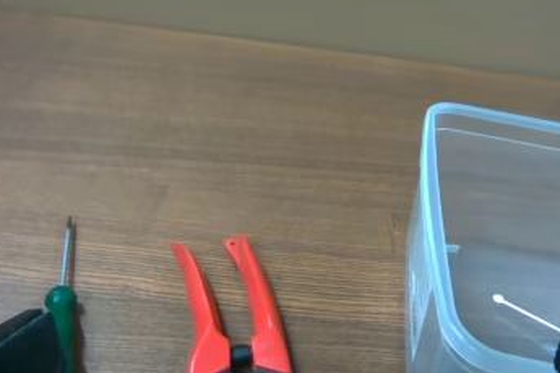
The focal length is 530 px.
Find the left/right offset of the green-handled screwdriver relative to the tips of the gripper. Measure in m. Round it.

0.13 metres to the left.

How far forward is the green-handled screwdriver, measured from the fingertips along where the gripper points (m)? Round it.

Approx. 0.14 metres.

